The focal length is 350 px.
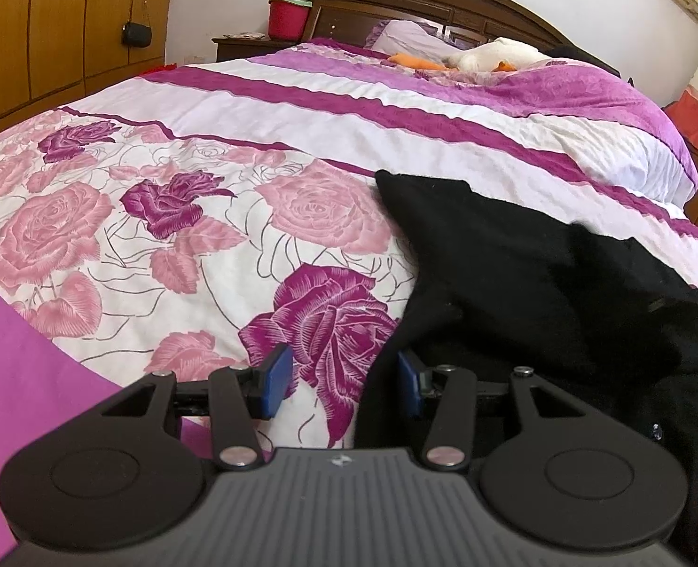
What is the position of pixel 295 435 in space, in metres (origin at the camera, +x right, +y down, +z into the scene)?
(-0.022, 0.063, 0.136)

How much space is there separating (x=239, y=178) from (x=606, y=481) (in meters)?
0.294

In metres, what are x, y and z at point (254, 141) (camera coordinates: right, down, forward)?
(-0.102, -0.153, 0.350)

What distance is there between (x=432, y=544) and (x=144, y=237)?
23.0 centimetres

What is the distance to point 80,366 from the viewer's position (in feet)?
0.430

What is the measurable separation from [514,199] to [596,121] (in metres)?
0.695

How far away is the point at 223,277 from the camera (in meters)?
0.188

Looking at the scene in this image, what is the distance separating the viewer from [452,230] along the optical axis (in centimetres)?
24.2

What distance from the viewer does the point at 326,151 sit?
1.184 feet

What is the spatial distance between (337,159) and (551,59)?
1.323 meters

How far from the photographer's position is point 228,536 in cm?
4.0

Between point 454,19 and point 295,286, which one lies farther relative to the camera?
point 454,19

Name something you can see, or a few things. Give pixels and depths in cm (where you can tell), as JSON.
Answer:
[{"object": "black garment", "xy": [507, 267]}, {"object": "bed", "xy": [296, 116], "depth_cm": 44.6}]

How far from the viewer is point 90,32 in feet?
3.712

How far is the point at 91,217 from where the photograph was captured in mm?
205

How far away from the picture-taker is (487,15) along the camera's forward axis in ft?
4.858

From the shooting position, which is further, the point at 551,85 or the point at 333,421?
the point at 551,85

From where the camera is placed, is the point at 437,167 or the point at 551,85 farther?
the point at 551,85
